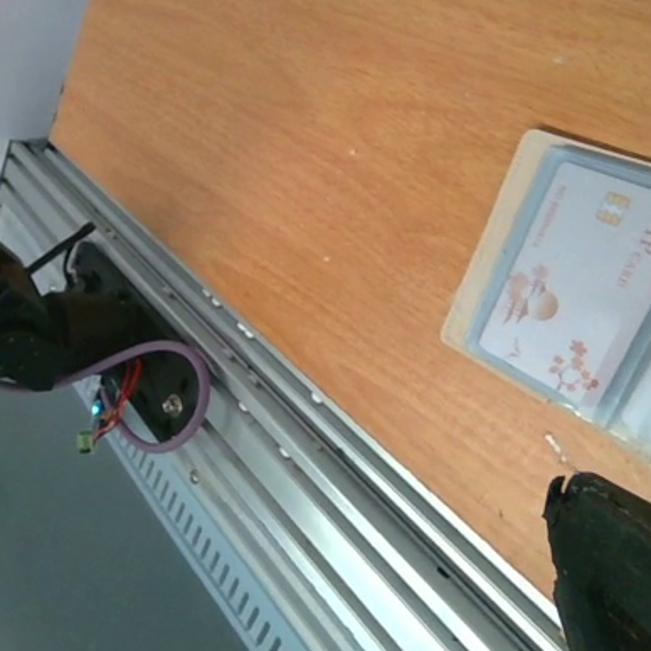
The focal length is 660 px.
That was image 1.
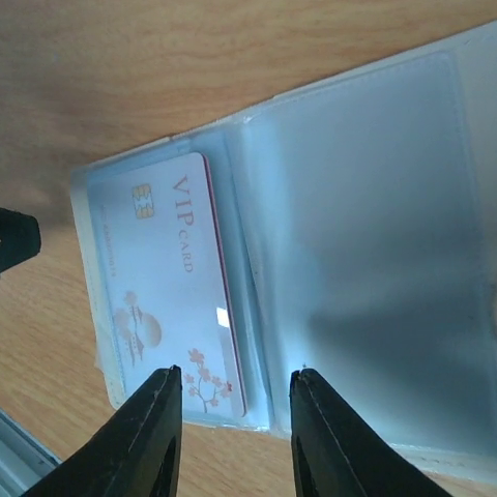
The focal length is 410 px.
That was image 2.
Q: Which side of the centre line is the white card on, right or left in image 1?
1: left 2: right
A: 2: right
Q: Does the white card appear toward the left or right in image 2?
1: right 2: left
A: 2: left
